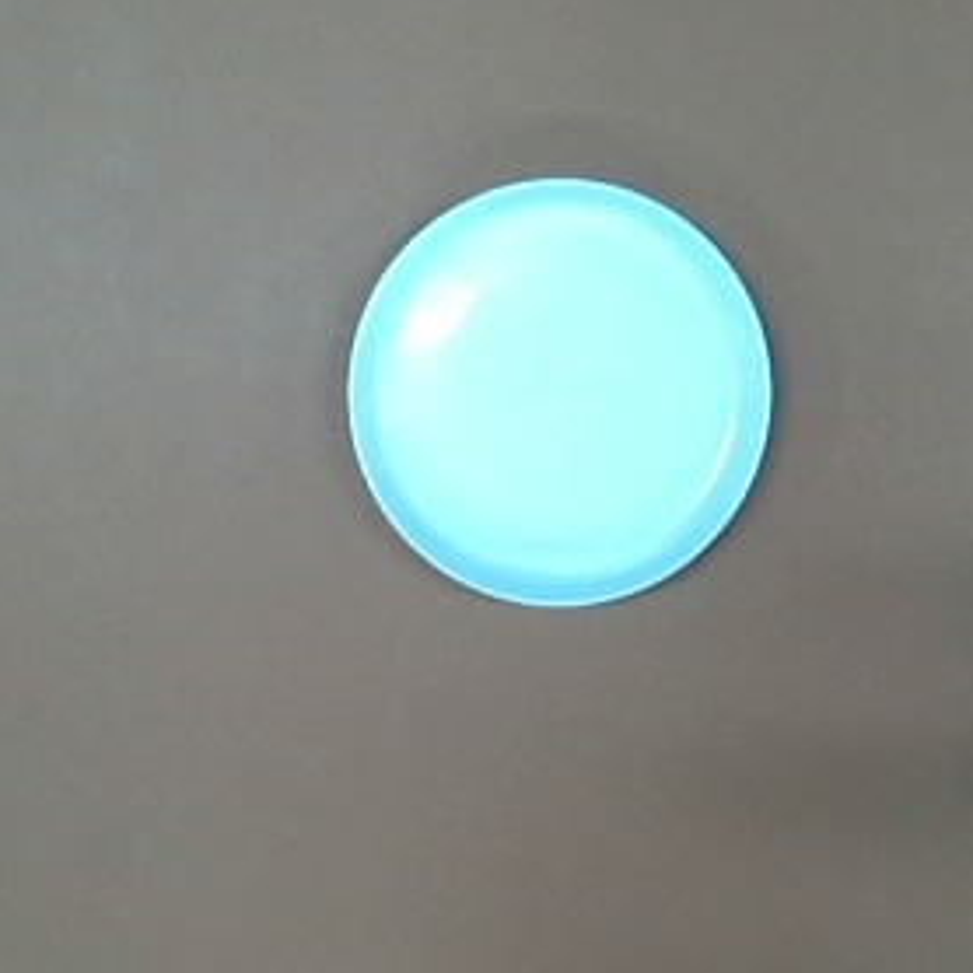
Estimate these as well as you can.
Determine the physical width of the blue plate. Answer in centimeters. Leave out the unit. 18.5
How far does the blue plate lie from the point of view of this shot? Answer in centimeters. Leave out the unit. 60.3
